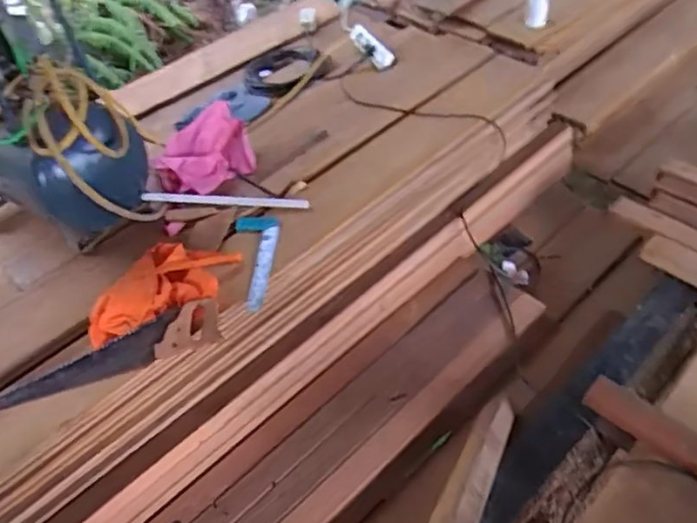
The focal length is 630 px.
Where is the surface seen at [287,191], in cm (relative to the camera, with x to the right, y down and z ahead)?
(-16.5, -18.8, 169.1)

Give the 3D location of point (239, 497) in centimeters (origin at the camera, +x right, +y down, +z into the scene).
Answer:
(-25.0, 53.9, 140.8)

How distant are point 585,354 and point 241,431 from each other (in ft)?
2.884

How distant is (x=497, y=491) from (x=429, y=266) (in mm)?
673

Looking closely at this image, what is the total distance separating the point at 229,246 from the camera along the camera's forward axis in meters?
1.553

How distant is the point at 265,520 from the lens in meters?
1.382

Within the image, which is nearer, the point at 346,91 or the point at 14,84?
the point at 14,84

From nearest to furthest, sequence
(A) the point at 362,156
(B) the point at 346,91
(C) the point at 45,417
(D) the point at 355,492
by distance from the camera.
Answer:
(C) the point at 45,417
(D) the point at 355,492
(A) the point at 362,156
(B) the point at 346,91

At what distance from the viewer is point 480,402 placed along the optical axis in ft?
5.058

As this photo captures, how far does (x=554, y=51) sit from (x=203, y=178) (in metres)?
1.351

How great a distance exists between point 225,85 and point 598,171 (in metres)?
1.334

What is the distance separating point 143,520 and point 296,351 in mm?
515

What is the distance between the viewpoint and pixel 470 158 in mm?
1876

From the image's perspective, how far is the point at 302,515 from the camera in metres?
1.398

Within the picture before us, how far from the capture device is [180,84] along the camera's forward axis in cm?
221.7

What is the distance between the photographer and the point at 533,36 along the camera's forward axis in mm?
2316

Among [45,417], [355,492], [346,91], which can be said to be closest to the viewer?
[45,417]

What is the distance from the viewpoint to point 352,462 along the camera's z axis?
1468 mm

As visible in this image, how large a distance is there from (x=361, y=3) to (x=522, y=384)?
68.41 inches

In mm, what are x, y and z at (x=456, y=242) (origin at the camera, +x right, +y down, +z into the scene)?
(319, -54, 1864)

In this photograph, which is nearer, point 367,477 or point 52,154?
point 52,154

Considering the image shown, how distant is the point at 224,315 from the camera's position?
4.635 feet

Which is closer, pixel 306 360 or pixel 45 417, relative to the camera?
pixel 45 417
